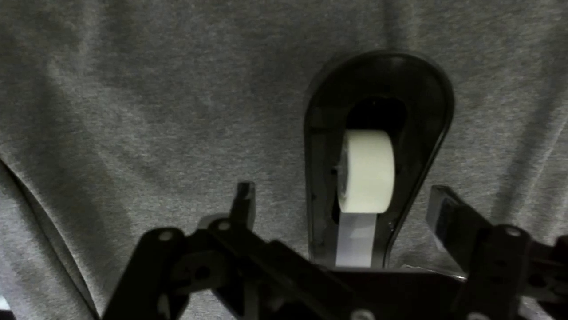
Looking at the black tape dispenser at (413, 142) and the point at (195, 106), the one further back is the point at (195, 106).
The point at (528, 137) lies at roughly 20.7 cm from the camera.
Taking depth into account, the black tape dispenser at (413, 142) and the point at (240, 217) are 8.3 cm apart.
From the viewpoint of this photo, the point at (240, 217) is 12.4 cm away.
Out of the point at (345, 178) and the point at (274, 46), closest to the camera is the point at (345, 178).
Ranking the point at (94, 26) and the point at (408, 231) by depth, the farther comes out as the point at (408, 231).
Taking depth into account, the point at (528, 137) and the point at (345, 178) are 13.9 cm apart.
